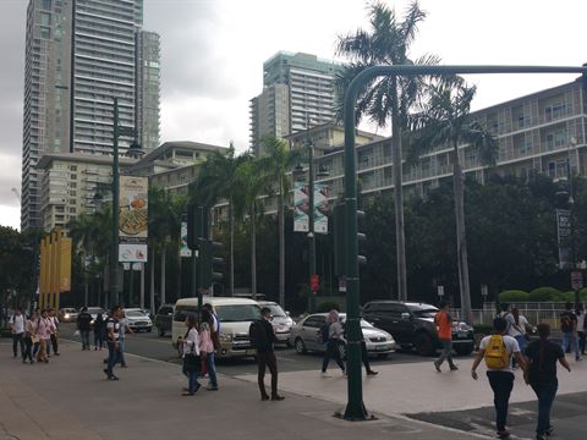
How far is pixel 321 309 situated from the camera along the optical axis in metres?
46.6

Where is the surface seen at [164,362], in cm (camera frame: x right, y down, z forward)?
(-394, 435, 2089)

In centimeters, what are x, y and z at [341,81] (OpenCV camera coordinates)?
(232, -669, 3328)

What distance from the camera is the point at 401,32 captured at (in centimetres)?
3393

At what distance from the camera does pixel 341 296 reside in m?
58.0

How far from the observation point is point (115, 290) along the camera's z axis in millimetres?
20331

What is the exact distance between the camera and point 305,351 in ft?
75.0

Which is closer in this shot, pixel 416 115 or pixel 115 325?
pixel 115 325

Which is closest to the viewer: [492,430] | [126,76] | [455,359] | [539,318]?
[492,430]

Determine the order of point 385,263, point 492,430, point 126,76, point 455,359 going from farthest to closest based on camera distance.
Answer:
point 385,263 > point 126,76 > point 455,359 > point 492,430

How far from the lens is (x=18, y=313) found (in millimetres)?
22936

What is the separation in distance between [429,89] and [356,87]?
2400 centimetres

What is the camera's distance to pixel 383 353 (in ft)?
68.9

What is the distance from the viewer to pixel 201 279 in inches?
592

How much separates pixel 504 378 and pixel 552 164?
64.9 m

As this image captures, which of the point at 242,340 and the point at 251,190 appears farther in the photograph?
the point at 251,190

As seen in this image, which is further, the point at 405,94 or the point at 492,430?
the point at 405,94

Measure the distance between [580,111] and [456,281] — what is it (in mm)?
21261

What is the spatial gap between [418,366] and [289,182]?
107 ft

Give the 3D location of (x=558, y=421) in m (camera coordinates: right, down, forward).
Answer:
(4.17, 3.17, 11.03)

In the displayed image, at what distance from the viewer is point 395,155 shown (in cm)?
3285

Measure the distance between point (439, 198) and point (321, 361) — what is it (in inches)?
1612

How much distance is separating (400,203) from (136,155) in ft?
45.5
